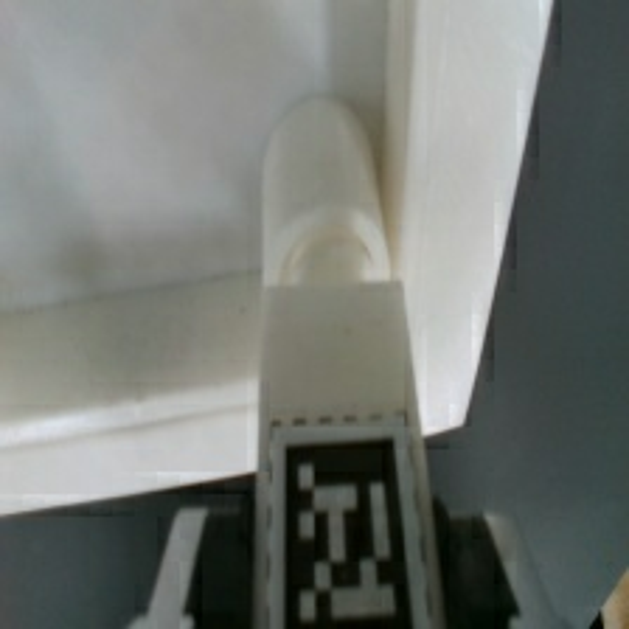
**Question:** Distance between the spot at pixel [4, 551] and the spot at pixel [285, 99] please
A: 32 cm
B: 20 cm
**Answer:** B: 20 cm

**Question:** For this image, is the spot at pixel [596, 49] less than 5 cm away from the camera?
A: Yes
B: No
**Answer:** B: No

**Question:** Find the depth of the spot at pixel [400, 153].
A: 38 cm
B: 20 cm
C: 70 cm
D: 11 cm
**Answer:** D: 11 cm

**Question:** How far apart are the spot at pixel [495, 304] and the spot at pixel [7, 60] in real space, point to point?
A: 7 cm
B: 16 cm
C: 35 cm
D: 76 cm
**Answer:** B: 16 cm

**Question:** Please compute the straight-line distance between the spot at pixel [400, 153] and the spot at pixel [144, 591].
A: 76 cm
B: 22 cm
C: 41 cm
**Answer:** B: 22 cm

